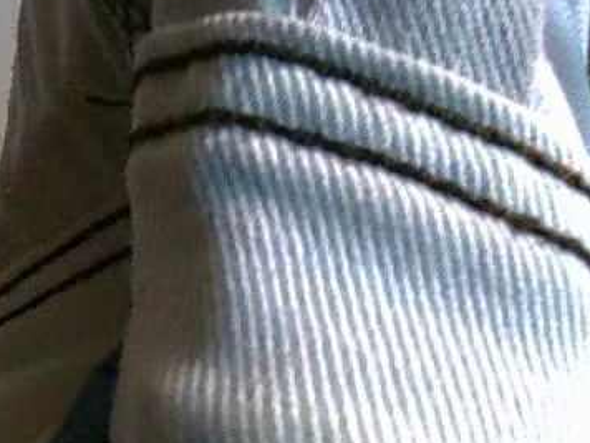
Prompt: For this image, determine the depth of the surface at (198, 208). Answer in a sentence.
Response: I'd say 0.058 m.

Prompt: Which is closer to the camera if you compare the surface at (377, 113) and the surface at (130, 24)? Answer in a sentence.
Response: The surface at (377, 113) is nearer the lens.

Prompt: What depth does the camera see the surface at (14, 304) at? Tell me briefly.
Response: About 0.111 m.

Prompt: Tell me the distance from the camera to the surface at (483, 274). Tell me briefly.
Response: Somewhere near 0.056 m.

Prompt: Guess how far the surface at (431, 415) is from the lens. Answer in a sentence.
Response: I'd say 0.053 m.

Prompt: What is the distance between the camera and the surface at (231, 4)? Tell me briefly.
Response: Depth: 0.062 m.

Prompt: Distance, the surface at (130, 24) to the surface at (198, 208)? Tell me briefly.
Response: 0.036 m or so.

